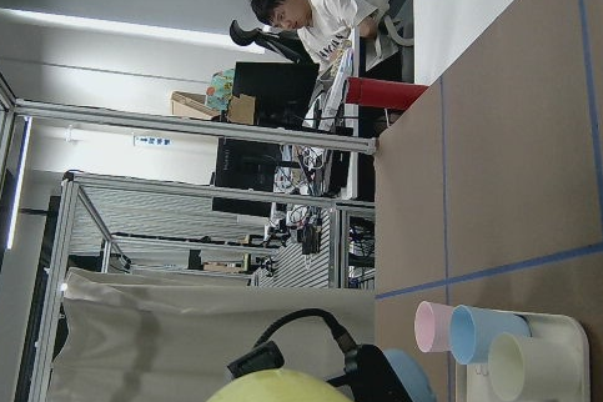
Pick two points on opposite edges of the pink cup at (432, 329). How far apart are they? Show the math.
Real span ≈ 7.0 cm
Opposite edges: (430, 350), (435, 303)
Span in pixels = √((435 - 430)² + (350 - 303)²) = 47 px
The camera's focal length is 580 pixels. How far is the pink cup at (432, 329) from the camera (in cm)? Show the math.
Depth = focal length · real span / span in pixels = 580 · 7.0 / 47 = 86.4 cm
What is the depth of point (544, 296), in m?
0.734
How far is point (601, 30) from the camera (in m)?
0.675
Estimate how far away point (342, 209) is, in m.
2.060
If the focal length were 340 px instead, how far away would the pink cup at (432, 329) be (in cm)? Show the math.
Depth = focal length · real span / span in pixels = 340 · 7.0 / 47 = 50.6 cm
